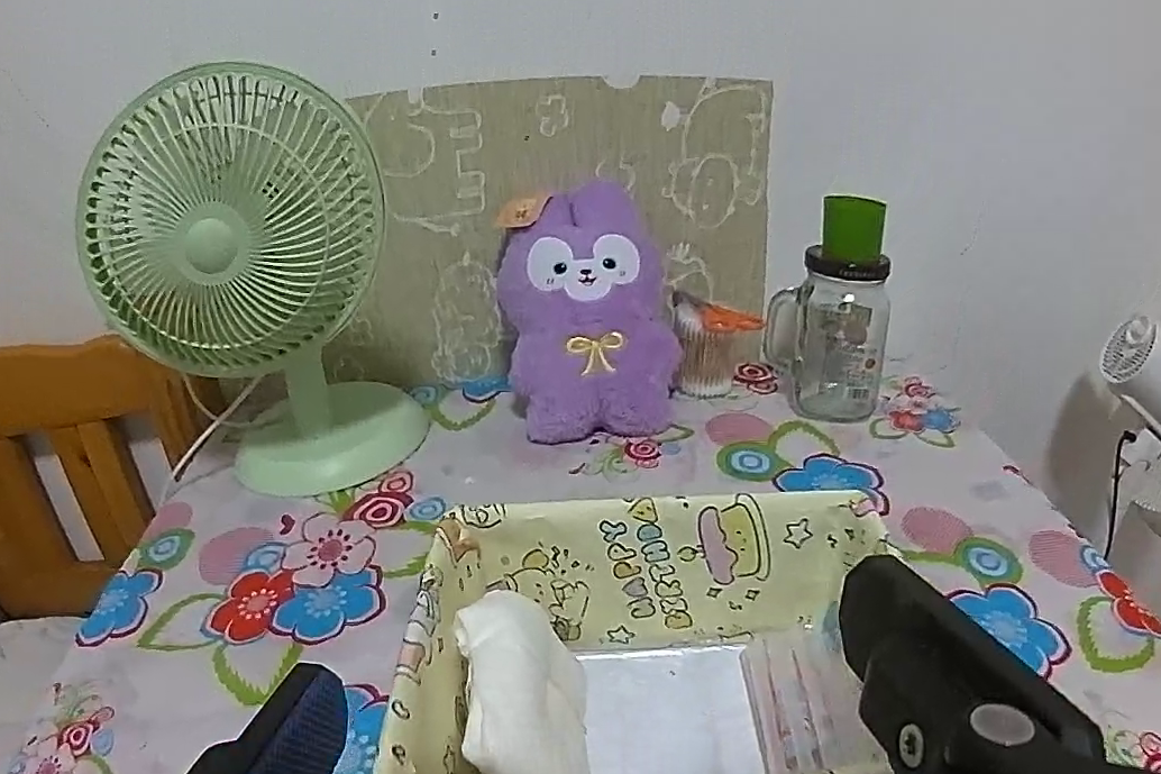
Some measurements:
[request] Filling the blank in 'the green desk fan is to the ___ of the purple plush rabbit', which word makes it false, left or right?
[reply] right
[request] With left and right reversed by mistake, which of the purple plush rabbit or the green desk fan would be picked as 'the one on the left'?
[reply] the purple plush rabbit
[request] Would an on-camera flash light the purple plush rabbit more strongly than the green desk fan?
[reply] no
